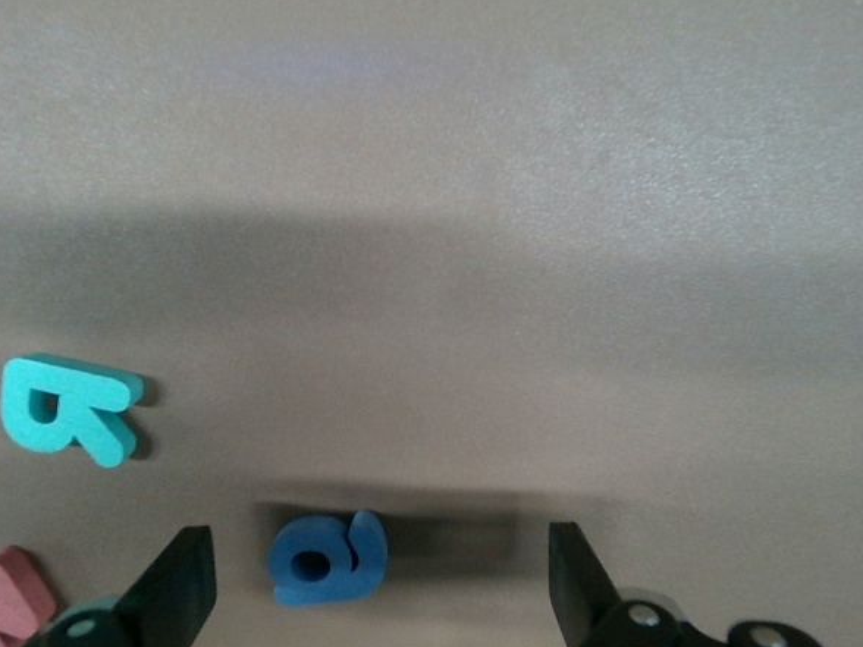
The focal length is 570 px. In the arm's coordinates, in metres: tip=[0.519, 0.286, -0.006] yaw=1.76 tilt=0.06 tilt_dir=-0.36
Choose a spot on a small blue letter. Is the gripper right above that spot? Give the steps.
Small blue letter: pixel (330, 559)
Where the gripper would land: (382, 531)
Offset right in the image ≈ -0.014 m
Offset up in the image ≈ -0.003 m
Image right, in the arm's axes = (cos(yaw), sin(yaw)) = (cos(1.76), sin(1.76)) = (-0.188, 0.982)
Image up, in the arm's axes = (-sin(yaw), cos(yaw)) = (-0.982, -0.188)
Move = offset right × image right + offset up × image up = -0.014 × (-0.188, 0.982) + (-0.003) × (-0.982, -0.188) = (0.006, -0.013) m
Goal = tip + move = (0.519, 0.286) + (0.006, -0.013) = (0.525, 0.273) m
Distance to move = √(0.006² + (-0.013)²) = 0.014 m
Lined up (within 0.02 m)? 0.014 < 0.02, so yes
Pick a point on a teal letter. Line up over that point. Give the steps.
Teal letter: pixel (72, 408)
Where the gripper would land: (382, 531)
Offset right in the image ≈ -0.082 m
Offset up in the image ≈ 0.040 m
Image right, in the arm's axes = (cos(yaw), sin(yaw)) = (cos(1.76), sin(1.76)) = (-0.188, 0.982)
Image up, in the arm's axes = (-sin(yaw), cos(yaw)) = (-0.982, -0.188)
Move = offset right × image right + offset up × image up = -0.082 × (-0.188, 0.982) + 0.040 × (-0.982, -0.188) = (-0.024, -0.088) m
Goal = tip + move = (0.519, 0.286) + (-0.024, -0.088) = (0.495, 0.198) m
Distance to move = √((-0.024)² + (-0.088)²) = 0.091 m
Lined up before the move (within 0.02 m)? 0.091 ≥ 0.02, so no
